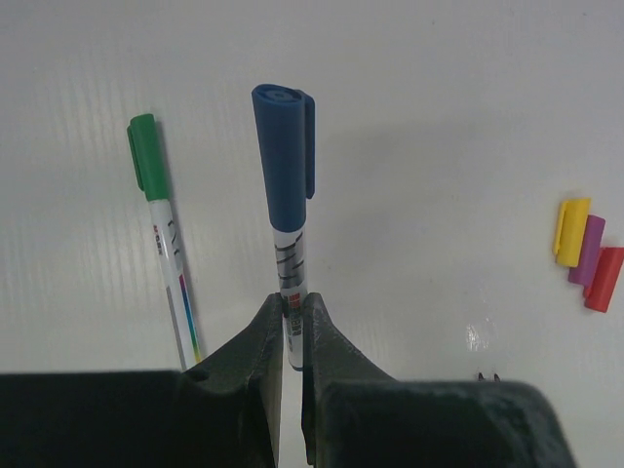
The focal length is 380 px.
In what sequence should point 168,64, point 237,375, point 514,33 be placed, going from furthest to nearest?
point 514,33 → point 168,64 → point 237,375

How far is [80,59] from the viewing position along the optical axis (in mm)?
185

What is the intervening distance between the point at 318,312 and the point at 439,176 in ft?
0.43

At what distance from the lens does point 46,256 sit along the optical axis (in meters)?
0.19

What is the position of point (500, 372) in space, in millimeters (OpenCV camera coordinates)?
(112, 82, 228)

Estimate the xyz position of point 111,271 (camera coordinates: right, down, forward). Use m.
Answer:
(-0.106, 0.018, 0.193)

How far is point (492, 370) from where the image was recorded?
227 millimetres

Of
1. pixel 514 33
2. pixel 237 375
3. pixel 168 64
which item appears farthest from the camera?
pixel 514 33

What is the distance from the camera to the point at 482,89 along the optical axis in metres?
0.21

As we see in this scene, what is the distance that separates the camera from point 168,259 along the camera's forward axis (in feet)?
0.62

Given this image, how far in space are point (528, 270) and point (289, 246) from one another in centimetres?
17.7

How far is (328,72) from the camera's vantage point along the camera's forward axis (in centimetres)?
20.2

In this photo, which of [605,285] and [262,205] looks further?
[605,285]

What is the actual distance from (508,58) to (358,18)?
90 millimetres

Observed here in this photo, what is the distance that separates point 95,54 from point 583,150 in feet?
0.91

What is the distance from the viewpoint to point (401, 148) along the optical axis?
210mm

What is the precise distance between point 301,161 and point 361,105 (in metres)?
0.12

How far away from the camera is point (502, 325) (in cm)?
22.7

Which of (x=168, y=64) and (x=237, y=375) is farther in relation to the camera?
(x=168, y=64)

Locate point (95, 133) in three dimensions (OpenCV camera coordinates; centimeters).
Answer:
(-11.1, -5.2, 18.8)

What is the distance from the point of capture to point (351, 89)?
20.4 centimetres

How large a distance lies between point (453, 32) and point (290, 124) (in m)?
0.17
